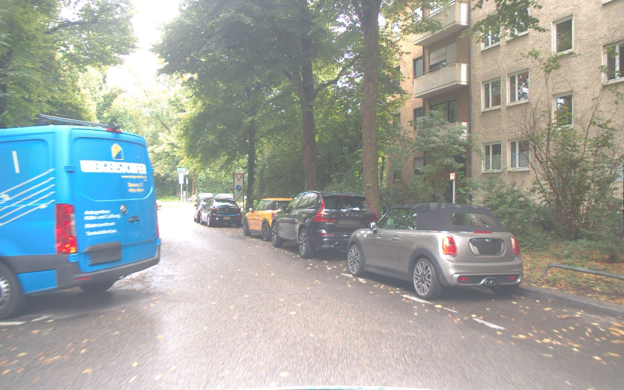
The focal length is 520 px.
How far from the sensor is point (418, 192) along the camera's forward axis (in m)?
19.6

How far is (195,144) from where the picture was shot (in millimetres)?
33708

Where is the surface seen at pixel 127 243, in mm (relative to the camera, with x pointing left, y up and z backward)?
(2539, -664, -7041)

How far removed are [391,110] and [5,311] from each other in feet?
75.5

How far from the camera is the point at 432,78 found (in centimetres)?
2780

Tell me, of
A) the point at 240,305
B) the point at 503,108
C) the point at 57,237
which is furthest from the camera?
the point at 503,108

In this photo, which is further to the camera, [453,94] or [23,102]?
[453,94]

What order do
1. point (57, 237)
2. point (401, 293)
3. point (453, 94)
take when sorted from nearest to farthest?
point (57, 237) → point (401, 293) → point (453, 94)

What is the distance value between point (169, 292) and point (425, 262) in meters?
3.99

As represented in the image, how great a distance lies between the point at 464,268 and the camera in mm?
7760

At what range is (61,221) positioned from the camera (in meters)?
6.16

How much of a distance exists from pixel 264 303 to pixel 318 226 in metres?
5.20

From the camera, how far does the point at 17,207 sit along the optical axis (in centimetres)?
633

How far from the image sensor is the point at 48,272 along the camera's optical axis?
234 inches

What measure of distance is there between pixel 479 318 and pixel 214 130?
91.1 ft

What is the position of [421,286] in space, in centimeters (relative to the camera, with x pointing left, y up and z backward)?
(-164, -142, -826)

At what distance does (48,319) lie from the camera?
6356 mm

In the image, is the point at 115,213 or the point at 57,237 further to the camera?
the point at 115,213

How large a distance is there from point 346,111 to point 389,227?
66.0 feet

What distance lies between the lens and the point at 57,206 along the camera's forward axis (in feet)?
20.3

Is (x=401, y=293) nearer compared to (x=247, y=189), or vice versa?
(x=401, y=293)

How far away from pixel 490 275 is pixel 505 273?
25 centimetres

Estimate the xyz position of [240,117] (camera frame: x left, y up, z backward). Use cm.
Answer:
(515, 477, -3511)
